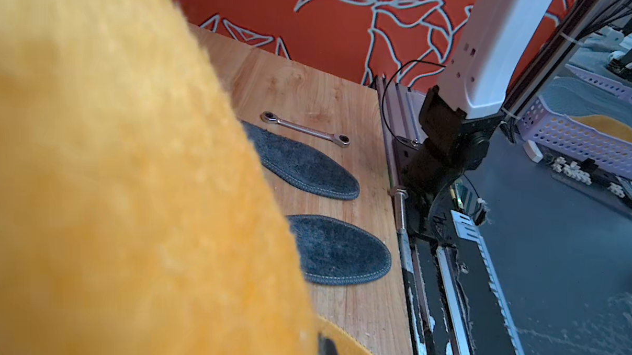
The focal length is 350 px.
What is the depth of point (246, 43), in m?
0.682
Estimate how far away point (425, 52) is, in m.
0.711
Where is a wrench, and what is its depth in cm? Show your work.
Location: (340, 139)
Opposite edges: (261, 114), (350, 143)
Size in the image = sqrt((350 - 261)**2 + (143 - 114)**2) = 94 px
Physical size ~ 14.4 cm
Depth = focal length * physical size / size in the image = 350 * 14.4 / 94 = 53.6 cm
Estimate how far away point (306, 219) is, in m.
0.407
